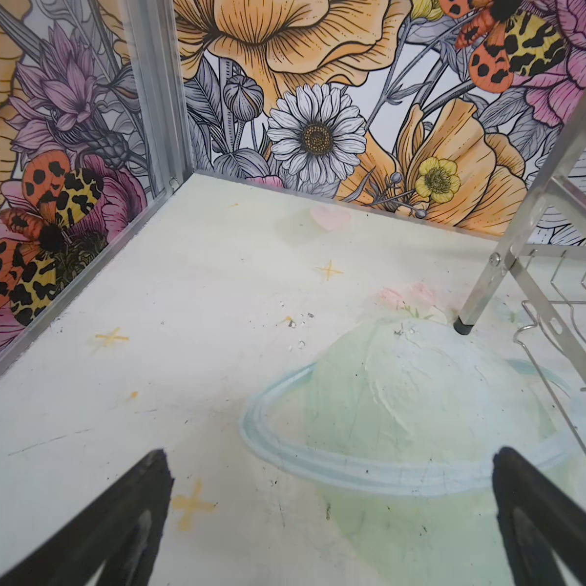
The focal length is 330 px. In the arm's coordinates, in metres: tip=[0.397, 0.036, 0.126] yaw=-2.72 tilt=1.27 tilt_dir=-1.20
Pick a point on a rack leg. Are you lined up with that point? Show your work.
Rack leg: at (479, 283)
Going straight down, the gripper lands at: (301, 550)
Offset right in the image ~ 0.135 m
Offset up in the image ~ 0.164 m
Image right, in the arm's axes = (cos(yaw), sin(yaw)) = (cos(-2.72), sin(-2.72)) = (-0.912, -0.409)
Image up, in the arm's axes = (-sin(yaw), cos(yaw)) = (0.409, -0.912)
Move = offset right * image right + offset up * image up = 0.135 * (-0.912, -0.409) + 0.164 * (0.409, -0.912) = (-0.056, -0.205) m
New position = tip + move = (0.397, 0.036) + (-0.056, -0.205) = (0.341, -0.169) m
Length of the move = sqrt((-0.056)**2 + (-0.205)**2) = 0.213 m
Lined up (within 0.02 m)? 0.213 >= 0.02, so no
